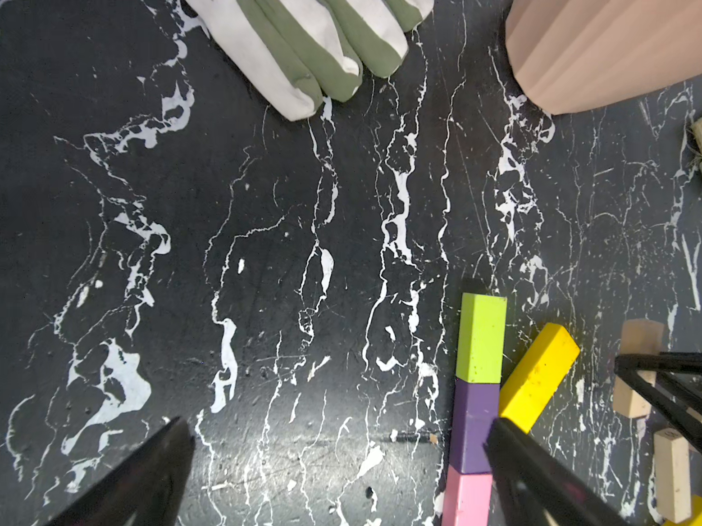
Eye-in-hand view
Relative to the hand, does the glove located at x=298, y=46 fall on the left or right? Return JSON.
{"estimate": "left"}
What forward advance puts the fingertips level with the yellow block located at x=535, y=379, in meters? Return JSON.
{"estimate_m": 0.111}
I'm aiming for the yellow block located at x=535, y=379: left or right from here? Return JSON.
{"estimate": "right"}
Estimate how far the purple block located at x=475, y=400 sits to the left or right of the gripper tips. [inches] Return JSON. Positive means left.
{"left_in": -3.7}
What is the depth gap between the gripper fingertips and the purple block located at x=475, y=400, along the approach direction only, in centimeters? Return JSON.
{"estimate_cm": 9.2}
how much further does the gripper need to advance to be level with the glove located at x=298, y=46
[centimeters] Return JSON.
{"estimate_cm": 16.6}
